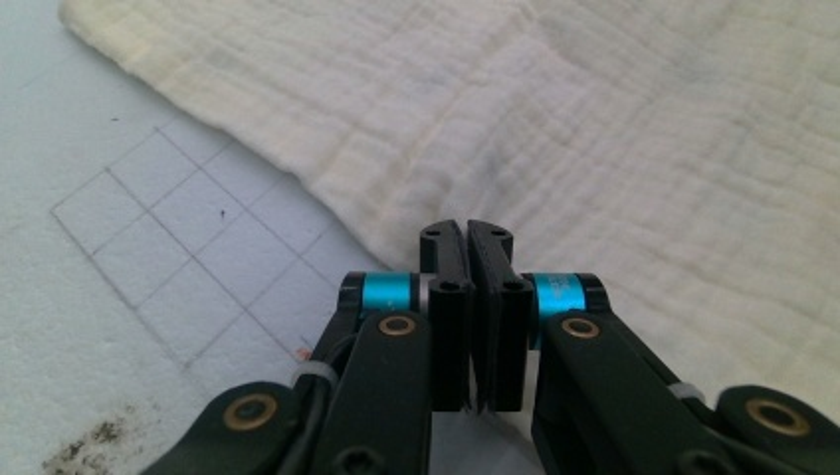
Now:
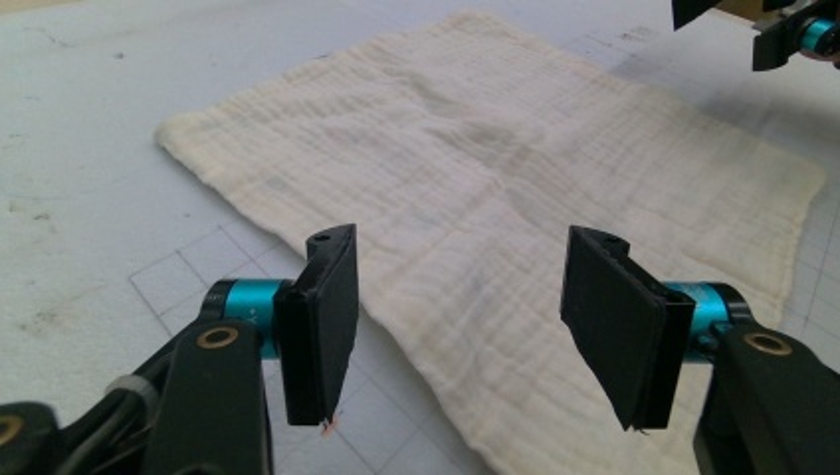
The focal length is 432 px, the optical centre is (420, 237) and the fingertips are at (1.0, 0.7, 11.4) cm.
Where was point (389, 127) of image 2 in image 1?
out of view
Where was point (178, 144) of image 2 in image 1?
[88, 24]
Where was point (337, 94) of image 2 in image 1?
out of view
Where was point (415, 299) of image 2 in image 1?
[412, 211]
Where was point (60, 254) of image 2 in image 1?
out of view
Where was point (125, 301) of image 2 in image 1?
[49, 241]
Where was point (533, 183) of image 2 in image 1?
[581, 3]
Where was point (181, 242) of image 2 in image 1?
[110, 156]
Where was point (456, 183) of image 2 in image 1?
[467, 19]
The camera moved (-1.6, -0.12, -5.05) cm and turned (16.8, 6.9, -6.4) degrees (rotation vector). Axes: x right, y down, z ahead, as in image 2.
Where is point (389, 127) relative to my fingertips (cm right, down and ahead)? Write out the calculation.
Match in image 1: out of view, so can't triangulate
Depth ≈ 25.3 cm
Right of the camera = (x - centre x) · depth / focal length = (389 - 420) · 25.3 / 432 = -1.8 cm
Down from the camera = (y - centre y) · depth / focal length = (127 - 237) · 25.3 / 432 = -6.4 cm
From the fingertips = (right, down, depth) - fingertips = (-1.8, -6.4, 25.3) - (1.0, 0.7, 11.4) = (-2.8, -7.1, 13.9) cm
Between the fingers? no
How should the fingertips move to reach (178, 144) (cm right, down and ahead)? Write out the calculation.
Match in image 1: (88, 24)
Lens distortion: small
Corrected for the turn = (88, 24) rotated by (-16.8, -6.9, 6.4) degrees = (60, 116)
Parallax in x = 60 - 178 = -118 px
Pixels from centre = 60 - 420 = -360 px
Depth = (focal length · move right - pixels from centre · move ahead) / parallax = (432 · (-1.6) - (-360) · (-5.05)) / (-118) = (-691.2 - 1818) / (-118) = -2509.2 / (-118) = 21.3 cm
Right of the camera = (x - centre x) · depth / focal length = (178 - 420) · 21.3 / 432 = -11.9 cm
Down from the camera = (y - centre y) · depth / focal length = (144 - 237) · 21.3 / 432 = -4.6 cm
From the fingertips = (right, down, depth) - fingertips = (-11.9, -4.6, 21.3) - (1.0, 0.7, 11.4) = (-12.9, -5.3, 9.9) cm
Between the fingers? no
